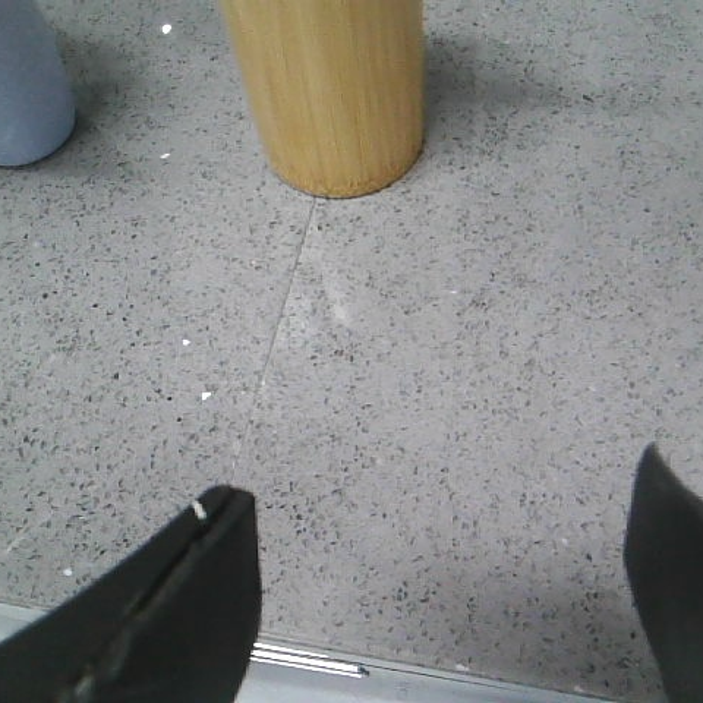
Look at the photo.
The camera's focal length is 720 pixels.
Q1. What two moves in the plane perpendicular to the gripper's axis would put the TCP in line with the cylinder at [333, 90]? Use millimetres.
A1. To center the cylinder at [333, 90] on the tool axis, the gripper moves 40 millimetres to the left and 61 millimetres up.

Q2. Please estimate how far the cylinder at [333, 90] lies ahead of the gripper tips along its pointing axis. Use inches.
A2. Approximately 7.9 inches.

